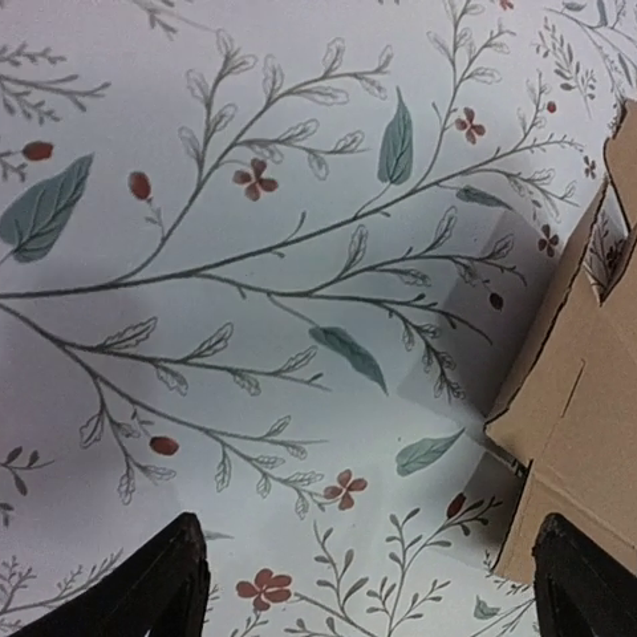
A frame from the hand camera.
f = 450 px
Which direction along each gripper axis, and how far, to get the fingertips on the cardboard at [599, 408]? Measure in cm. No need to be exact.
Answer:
It's 12 centimeters to the right, 5 centimeters down and 11 centimeters forward in the gripper's frame.
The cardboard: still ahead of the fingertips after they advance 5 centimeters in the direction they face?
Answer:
yes
